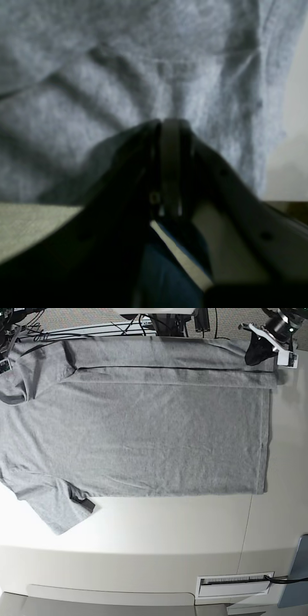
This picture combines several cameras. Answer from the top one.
d(the grey T-shirt @ (74, 85), pixel (295, 123)): 16.4 cm.
the grey T-shirt @ (74, 85) camera range: 9.4 cm.
more distant of pixel (89, 34) / pixel (295, 123): Pixel (295, 123).
depth reading for pixel (275, 103): 15.4 cm.
depth at pixel (231, 102): 13.5 cm.
pixel (291, 98) depth (from camera): 16.2 cm.
viewer distance to pixel (199, 57): 11.6 cm.
